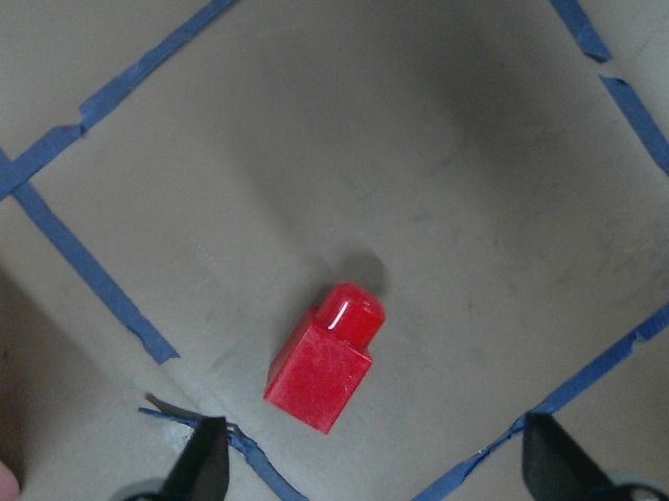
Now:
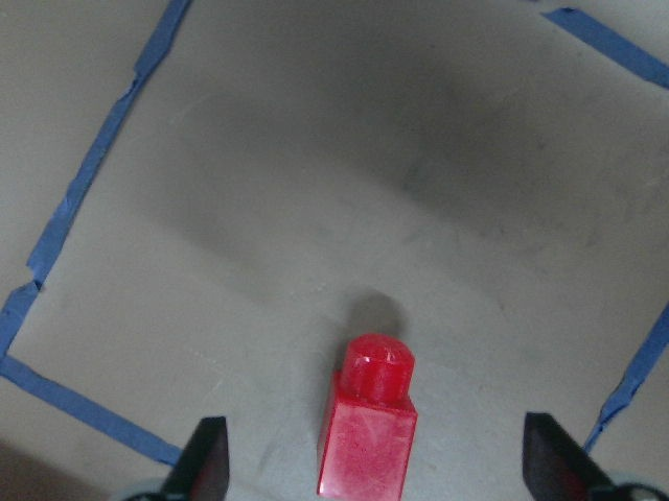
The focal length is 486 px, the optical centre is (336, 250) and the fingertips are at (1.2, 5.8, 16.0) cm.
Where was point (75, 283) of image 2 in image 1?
[116, 142]
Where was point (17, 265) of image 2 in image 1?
[70, 105]
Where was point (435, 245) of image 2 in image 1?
[436, 233]
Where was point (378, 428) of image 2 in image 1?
[336, 361]
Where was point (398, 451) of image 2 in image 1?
[345, 386]
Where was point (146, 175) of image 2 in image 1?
[217, 73]
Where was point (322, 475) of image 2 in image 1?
[274, 384]
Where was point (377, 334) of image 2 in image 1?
[360, 287]
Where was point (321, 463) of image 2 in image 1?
[276, 375]
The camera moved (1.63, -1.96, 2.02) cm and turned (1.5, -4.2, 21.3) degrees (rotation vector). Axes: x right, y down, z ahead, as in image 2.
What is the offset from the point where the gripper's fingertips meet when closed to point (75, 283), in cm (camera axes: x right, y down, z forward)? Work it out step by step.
Match in image 1: (116, 142)
Lens distortion: small
Corrected for the turn = (116, 142) rotated by (-1.5, 4.2, -21.3) degrees = (137, 236)
Parallax in x = 137 - 75 = 62 px
Pixels from centre = 137 - 336 = -199 px
Depth = (focal length * move right - pixels from centre * move ahead) / parallax = (486 * 1.63 - (-199) * 2.02) / 62 = (792.18 - (-401.98)) / 62 = 1194.16 / 62 = 19.3 cm
Right of the camera = (x - centre x) * depth / focal length = (75 - 336) * 19.3 / 486 = -10.4 cm
Down from the camera = (y - centre y) * depth / focal length = (283 - 250) * 19.3 / 486 = 1.3 cm
Offset = (right, down, depth) - fingertips = (-10.4, 1.3, 19.3) - (1.2, 5.8, 16.0) = (-11.6, -4.5, 3.3) cm
If I closed now, would that point be between the fingertips? no
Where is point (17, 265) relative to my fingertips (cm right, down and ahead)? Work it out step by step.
Match in image 1: (70, 105)
Lens distortion: small
Corrected for the turn = (70, 105) rotated by (-1.5, 4.2, -21.3) degrees = (85, 219)
Parallax in x = 85 - 17 = 68 px
Pixels from centre = 85 - 336 = -251 px
Depth = (focal length * move right - pixels from centre * move ahead) / parallax = (486 * 1.63 - (-251) * 2.02) / 68 = (792.18 - (-507.02)) / 68 = 1299.2 / 68 = 19.1 cm
Right of the camera = (x - centre x) * depth / focal length = (17 - 336) * 19.1 / 486 = -12.5 cm
Down from the camera = (y - centre y) * depth / focal length = (265 - 250) * 19.1 / 486 = 0.6 cm
Offset = (right, down, depth) - fingertips = (-12.5, 0.6, 19.1) - (1.2, 5.8, 16.0) = (-13.7, -5.2, 3.1) cm
If I closed now, would that point be between the fingertips? no
